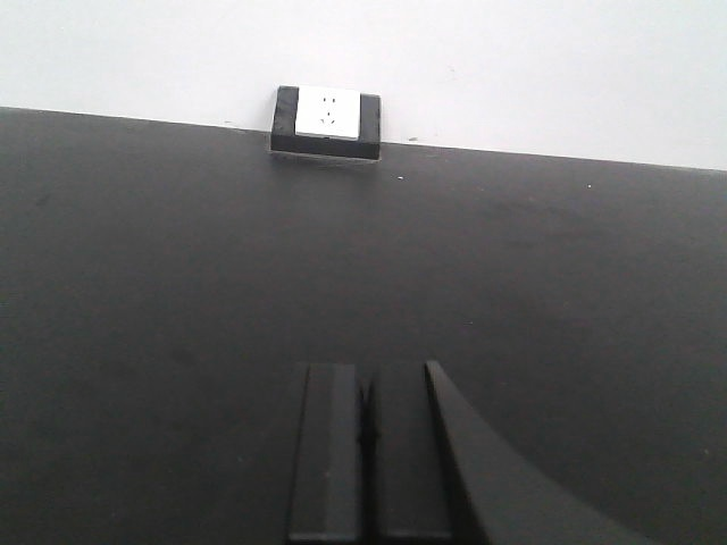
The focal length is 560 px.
<question>Work out how far the spot at pixel (683, 118) is from the camera's viewpoint.</question>
<answer>33.3in.</answer>
<question>Work out how far the spot at pixel (687, 338) is from the camera's viewpoint.</question>
<answer>17.5in.</answer>
<question>Work out how far the spot at pixel (25, 414) is from the camera's viewpoint.</question>
<answer>12.1in.</answer>
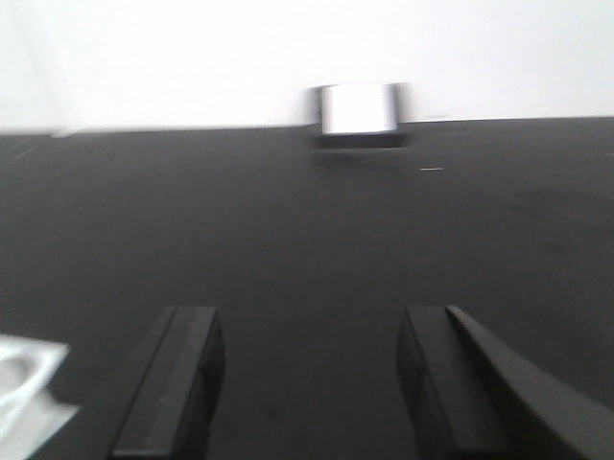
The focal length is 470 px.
<question>Work out how far the spot at pixel (384, 434) is from the camera's viewpoint.</question>
<answer>14.1in.</answer>
<question>Work out how far the spot at pixel (89, 291) is from the camera's viewpoint.</question>
<answer>19.7in.</answer>
<question>Work out how far the spot at pixel (541, 68) is from the camera's viewpoint.</question>
<answer>28.4in.</answer>
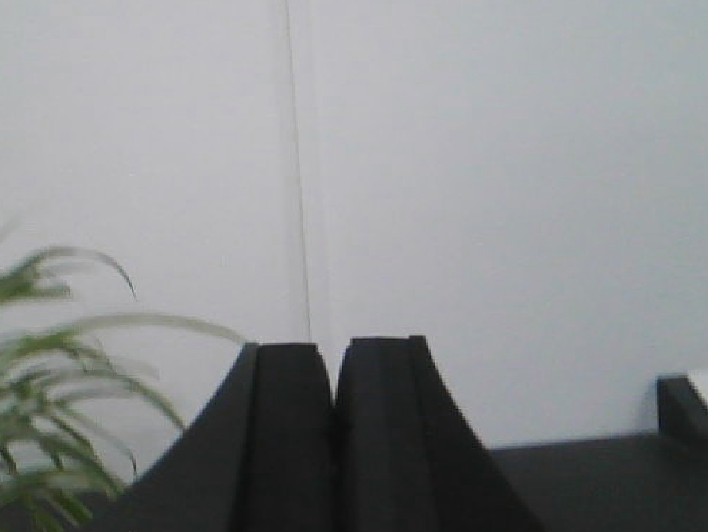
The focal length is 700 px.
<question>Work out how far the spot at pixel (439, 52) is from the camera's viewpoint.</question>
<answer>33.7in.</answer>
<question>Work out how far the spot at pixel (29, 163) is from the camera's viewpoint.</question>
<answer>31.3in.</answer>
<question>Work out how far the spot at pixel (113, 165) is from the camera's viewpoint.</question>
<answer>31.9in.</answer>
